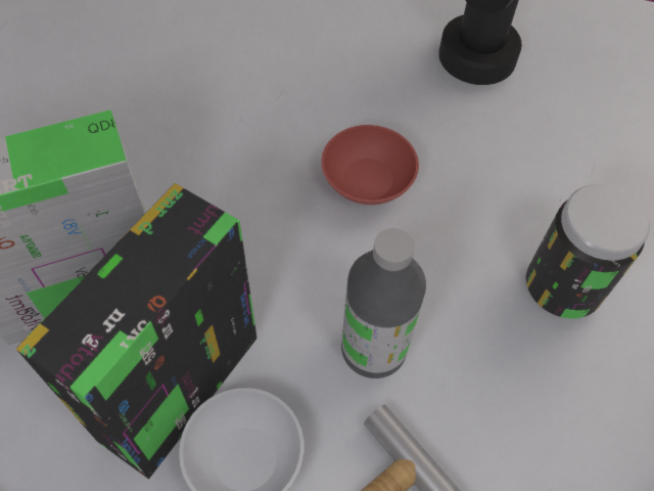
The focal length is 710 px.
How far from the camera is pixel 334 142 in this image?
786mm

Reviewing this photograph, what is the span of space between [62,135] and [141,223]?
10.3cm

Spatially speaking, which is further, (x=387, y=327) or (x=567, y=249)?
(x=567, y=249)

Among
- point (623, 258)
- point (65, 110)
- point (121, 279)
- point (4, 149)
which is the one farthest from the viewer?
point (65, 110)

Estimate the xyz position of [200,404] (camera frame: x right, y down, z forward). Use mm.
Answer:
(-114, 144, 641)

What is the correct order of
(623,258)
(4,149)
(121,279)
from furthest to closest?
(623,258)
(4,149)
(121,279)

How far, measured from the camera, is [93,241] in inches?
23.57

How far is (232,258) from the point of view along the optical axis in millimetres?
538

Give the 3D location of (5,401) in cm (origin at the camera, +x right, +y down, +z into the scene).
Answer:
(-29.6, 14.3, 65.4)

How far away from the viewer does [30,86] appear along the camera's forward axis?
0.86 metres

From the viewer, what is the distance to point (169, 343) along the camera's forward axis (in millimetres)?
513

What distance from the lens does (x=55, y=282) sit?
0.63 meters

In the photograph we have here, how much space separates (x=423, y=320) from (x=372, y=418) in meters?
0.12

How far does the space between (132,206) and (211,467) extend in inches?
9.33

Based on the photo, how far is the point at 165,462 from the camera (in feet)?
2.06

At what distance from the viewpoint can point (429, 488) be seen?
0.60 m

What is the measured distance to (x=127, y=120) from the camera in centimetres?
83.4

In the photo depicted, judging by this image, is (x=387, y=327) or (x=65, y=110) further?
(x=65, y=110)

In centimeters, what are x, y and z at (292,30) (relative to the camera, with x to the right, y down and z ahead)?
(-4.4, -27.9, 92.0)

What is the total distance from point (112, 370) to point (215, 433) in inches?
7.88

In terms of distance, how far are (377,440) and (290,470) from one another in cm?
8.1

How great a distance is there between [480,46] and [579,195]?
11.47 inches

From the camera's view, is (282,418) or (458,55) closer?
(282,418)
